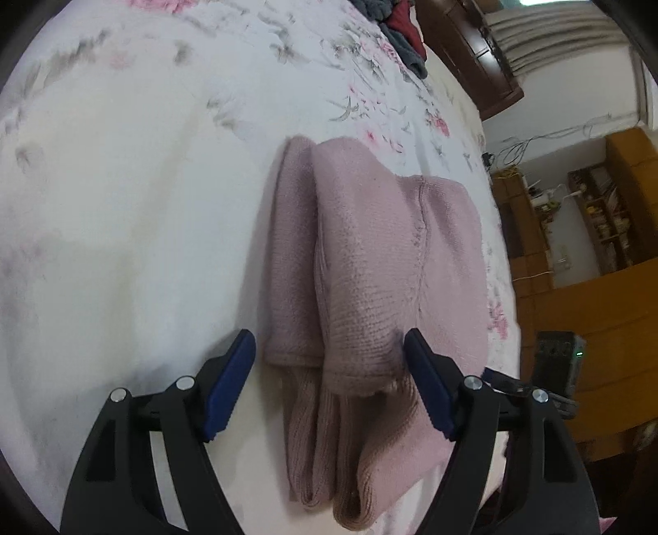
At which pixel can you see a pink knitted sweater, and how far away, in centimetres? x=370, y=264, 12 centimeters
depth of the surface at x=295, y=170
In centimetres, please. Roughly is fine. 15 centimeters
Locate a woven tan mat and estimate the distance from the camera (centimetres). no woven tan mat in view
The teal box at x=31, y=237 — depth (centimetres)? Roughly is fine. no teal box visible
